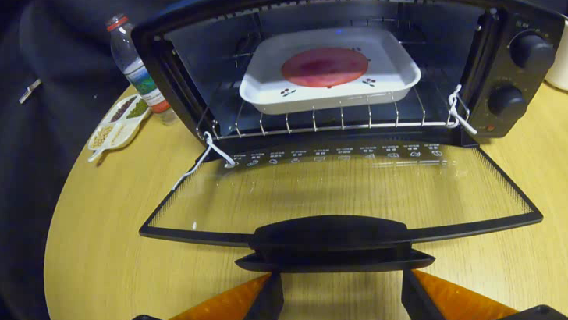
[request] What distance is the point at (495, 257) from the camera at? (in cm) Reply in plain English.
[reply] Measured from the camera, the point at (495, 257) is 13.2 cm away.
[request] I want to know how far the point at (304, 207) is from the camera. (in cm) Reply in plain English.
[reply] The image puts the point at (304, 207) at a depth of 21.7 cm.
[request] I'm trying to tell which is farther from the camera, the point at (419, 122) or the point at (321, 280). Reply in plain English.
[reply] Comparing how far the point at (419, 122) and the point at (321, 280) are from the camera, the farther is the point at (419, 122).
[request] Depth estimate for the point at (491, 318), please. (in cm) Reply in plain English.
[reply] Along the camera's viewing axis, the point at (491, 318) is 5.2 cm out.
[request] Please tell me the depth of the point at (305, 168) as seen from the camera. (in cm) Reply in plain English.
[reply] The image puts the point at (305, 168) at a depth of 24.5 cm.
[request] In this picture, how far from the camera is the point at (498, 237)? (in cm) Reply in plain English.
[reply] The point at (498, 237) appears at a camera distance of 14.3 cm.
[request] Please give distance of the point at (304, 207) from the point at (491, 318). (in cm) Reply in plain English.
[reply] The real-world distance between the point at (304, 207) and the point at (491, 318) is approximately 17.8 cm.
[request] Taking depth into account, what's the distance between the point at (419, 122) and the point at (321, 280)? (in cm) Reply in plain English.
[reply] The real-world distance between the point at (419, 122) and the point at (321, 280) is approximately 17.6 cm.
